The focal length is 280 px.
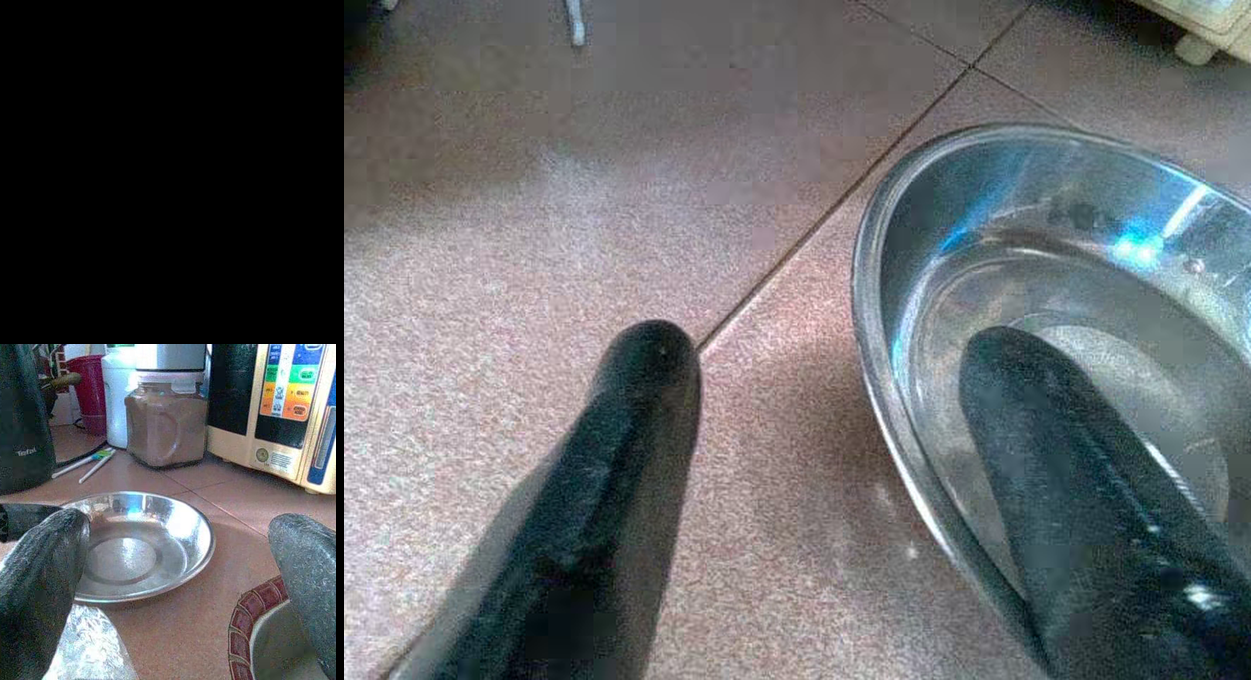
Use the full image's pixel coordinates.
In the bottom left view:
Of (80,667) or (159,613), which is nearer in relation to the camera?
(80,667)

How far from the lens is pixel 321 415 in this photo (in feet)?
1.018

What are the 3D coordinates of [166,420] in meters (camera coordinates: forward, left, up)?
(0.408, 0.002, 0.134)

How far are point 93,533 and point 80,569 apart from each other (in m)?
0.202

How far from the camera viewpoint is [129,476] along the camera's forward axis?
1.402 ft

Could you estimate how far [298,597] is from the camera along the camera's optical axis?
0.084 metres

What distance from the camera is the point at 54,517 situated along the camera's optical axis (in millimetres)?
85

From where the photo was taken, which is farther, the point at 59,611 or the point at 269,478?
the point at 269,478

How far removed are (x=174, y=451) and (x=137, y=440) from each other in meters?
0.065

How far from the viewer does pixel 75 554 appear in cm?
8.4

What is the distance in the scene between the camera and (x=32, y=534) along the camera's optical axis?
7.4 cm

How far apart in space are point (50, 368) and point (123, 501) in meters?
0.401

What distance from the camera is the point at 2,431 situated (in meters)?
0.336

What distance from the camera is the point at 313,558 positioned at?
0.250 ft

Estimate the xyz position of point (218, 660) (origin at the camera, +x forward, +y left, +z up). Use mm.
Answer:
(172, -31, -91)

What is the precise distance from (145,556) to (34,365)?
297 mm

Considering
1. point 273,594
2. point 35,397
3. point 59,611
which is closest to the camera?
point 59,611
